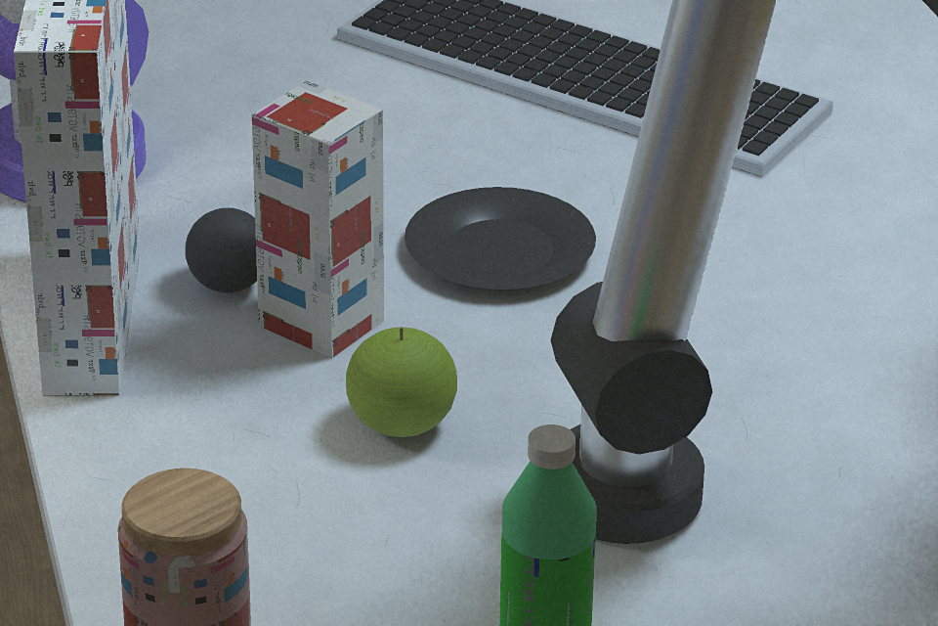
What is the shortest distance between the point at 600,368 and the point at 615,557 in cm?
14.4

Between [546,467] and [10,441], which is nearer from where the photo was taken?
[546,467]

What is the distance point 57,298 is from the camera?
85.36 inches

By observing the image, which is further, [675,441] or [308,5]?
[308,5]

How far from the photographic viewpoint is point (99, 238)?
2.14m

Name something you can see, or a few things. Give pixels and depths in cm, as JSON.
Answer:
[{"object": "keyboard", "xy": [565, 67], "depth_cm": 261.3}, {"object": "box", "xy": [319, 217], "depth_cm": 219.7}]

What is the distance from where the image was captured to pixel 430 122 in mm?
2561

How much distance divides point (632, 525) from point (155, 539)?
0.38 meters

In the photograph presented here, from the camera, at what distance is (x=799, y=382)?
7.356ft

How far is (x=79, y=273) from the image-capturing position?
7.074ft

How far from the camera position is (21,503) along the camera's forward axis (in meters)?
3.61

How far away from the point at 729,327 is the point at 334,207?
334 millimetres

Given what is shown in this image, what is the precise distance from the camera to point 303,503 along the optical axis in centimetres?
211.1

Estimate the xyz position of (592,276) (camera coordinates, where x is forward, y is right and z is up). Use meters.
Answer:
(2.362, 0.099, 0.029)

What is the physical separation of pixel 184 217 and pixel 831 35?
2.131 feet

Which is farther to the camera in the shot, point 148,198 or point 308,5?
point 308,5

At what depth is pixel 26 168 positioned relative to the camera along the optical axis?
2106 mm

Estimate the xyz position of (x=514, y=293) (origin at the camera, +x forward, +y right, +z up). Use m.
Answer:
(2.339, 0.036, 0.015)
